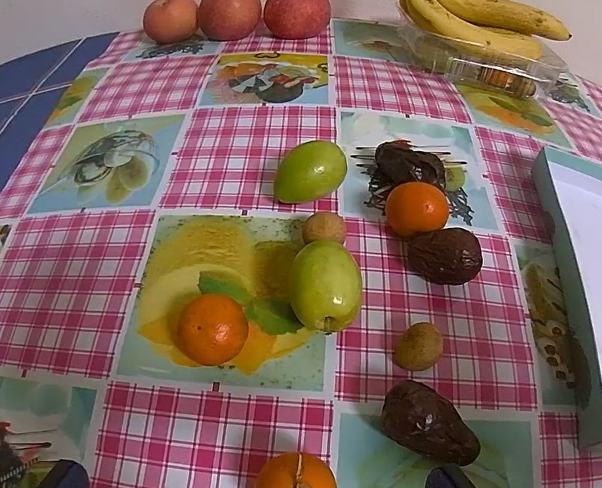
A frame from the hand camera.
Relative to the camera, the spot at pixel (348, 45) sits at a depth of 440 mm.
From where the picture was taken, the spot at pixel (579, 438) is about 175 mm away.
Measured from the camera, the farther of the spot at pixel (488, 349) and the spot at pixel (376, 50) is the spot at pixel (376, 50).
